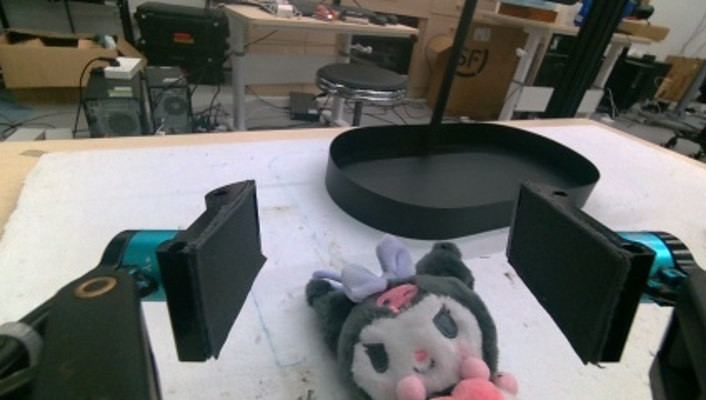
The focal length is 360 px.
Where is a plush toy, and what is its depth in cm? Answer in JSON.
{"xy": [408, 325], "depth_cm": 13.3}
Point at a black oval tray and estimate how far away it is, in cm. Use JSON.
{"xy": [425, 185], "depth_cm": 35.1}
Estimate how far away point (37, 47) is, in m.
1.741
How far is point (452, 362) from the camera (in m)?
0.124
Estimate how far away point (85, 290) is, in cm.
6.1
